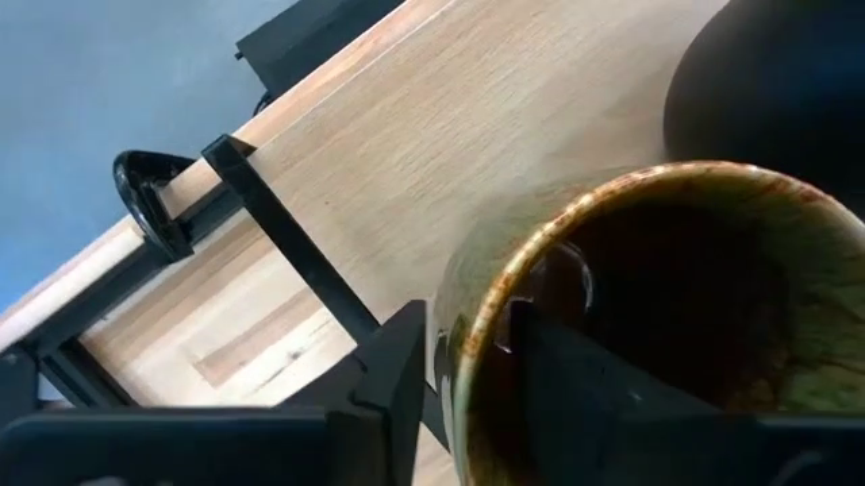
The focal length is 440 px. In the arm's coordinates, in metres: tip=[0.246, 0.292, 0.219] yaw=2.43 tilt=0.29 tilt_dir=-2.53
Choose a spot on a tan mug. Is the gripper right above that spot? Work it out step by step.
Tan mug: pixel (791, 222)
Where the gripper would land: (475, 323)
Error right in the image ≈ 0.077 m
Error up in the image ≈ 0.026 m
Image right, in the arm's axes = (cos(yaw), sin(yaw)) = (cos(2.43), sin(2.43)) = (-0.757, 0.653)
Image up, in the arm's axes = (-sin(yaw), cos(yaw)) = (-0.653, -0.757)
Move = error right × image right + error up × image up = 0.077 × (-0.757, 0.653) + 0.026 × (-0.653, -0.757) = (-0.075, 0.031) m
Goal = tip + move = (0.246, 0.292) + (-0.075, 0.031) = (0.171, 0.323) m
Distance to move = √((-0.075)² + 0.031²) = 0.081 m
Lined up (within 0.02 m)? 0.081 ≥ 0.02, so no
